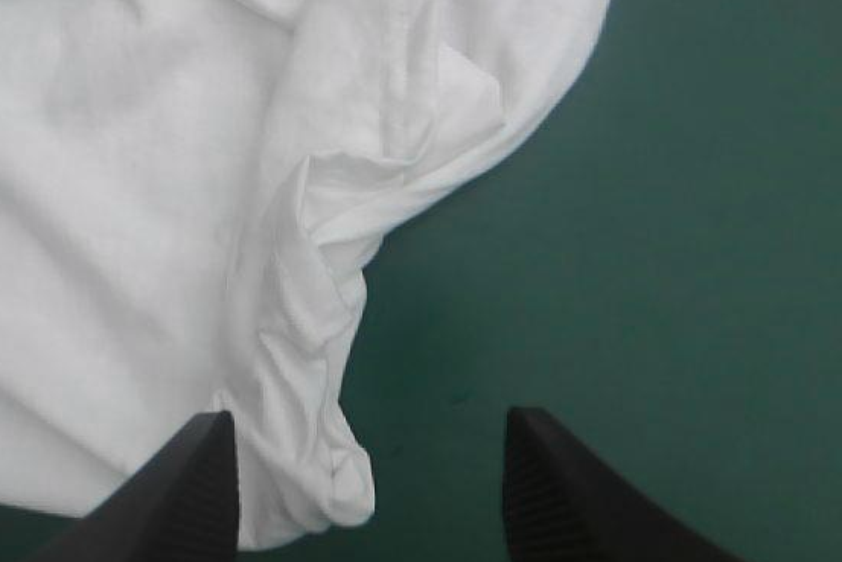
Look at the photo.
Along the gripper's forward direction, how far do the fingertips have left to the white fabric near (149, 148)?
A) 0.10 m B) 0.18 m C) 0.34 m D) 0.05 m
B
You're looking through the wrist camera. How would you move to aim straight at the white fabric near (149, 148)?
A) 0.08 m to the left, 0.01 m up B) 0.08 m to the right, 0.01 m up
A
